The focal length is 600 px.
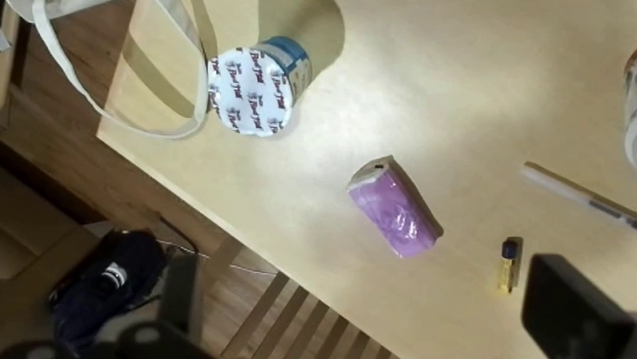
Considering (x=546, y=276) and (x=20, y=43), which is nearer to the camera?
(x=546, y=276)

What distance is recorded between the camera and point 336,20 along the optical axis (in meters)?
0.639

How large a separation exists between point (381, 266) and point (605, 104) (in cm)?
32.0

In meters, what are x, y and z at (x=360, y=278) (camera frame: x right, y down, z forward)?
(0.055, 0.132, 0.804)

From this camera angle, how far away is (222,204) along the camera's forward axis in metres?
0.827

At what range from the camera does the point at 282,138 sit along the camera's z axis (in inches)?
28.96

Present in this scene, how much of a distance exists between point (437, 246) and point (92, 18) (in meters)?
1.378

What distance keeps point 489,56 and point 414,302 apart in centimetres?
33.8

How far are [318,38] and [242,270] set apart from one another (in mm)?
1504

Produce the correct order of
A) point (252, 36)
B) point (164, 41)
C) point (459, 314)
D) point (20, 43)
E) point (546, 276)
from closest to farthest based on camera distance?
point (546, 276) → point (252, 36) → point (164, 41) → point (459, 314) → point (20, 43)

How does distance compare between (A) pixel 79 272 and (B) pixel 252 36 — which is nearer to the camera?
(B) pixel 252 36

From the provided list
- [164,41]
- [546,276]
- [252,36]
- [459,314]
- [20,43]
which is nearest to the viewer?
[546,276]

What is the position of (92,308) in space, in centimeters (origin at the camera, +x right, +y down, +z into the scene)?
(-70.2, 40.0, 178.3)

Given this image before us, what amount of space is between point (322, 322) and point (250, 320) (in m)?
0.148

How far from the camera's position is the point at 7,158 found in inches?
85.88

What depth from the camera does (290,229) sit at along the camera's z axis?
0.805 metres

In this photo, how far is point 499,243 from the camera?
70.5cm

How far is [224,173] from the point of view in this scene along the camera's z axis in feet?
2.613

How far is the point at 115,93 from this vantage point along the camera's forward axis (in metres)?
0.795

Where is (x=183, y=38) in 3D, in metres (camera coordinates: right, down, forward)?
(-0.152, -0.159, 0.675)

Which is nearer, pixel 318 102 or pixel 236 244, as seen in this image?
pixel 318 102

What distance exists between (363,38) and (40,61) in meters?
1.570

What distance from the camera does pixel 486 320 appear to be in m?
0.766
